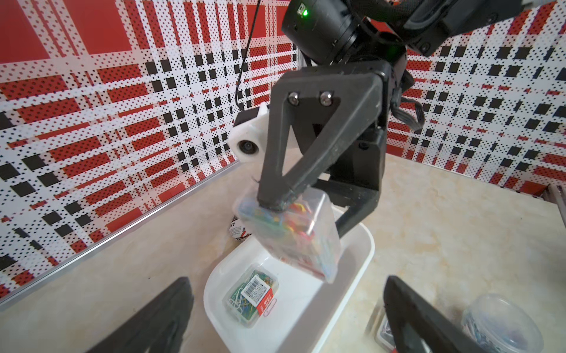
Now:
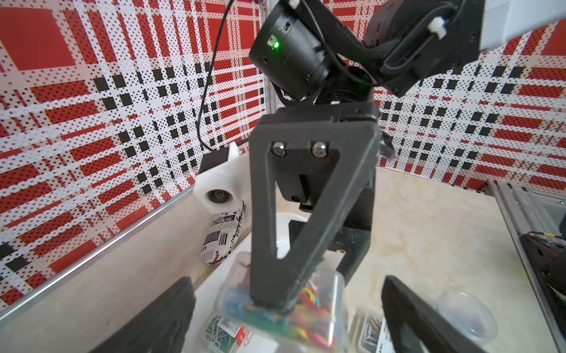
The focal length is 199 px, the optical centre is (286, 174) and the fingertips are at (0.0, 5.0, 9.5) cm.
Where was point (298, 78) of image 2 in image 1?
[325, 45]
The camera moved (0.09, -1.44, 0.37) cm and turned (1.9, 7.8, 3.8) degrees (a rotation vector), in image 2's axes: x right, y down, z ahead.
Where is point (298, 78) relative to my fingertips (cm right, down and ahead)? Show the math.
Same point in image 1: (325, 45)
Lens distortion: small, but non-square pixels can throw off triangulation
Depth by eye ≈ 16.0 cm
Right of the camera ≈ 1.0 cm
Down from the camera ≈ -7.2 cm
Offset = (right, down, depth) - fingertips = (1.0, -7.2, 16.0) - (0.0, 5.0, 9.5) = (1.0, -12.2, 6.5) cm
Would closing now pinch that exact spot? no
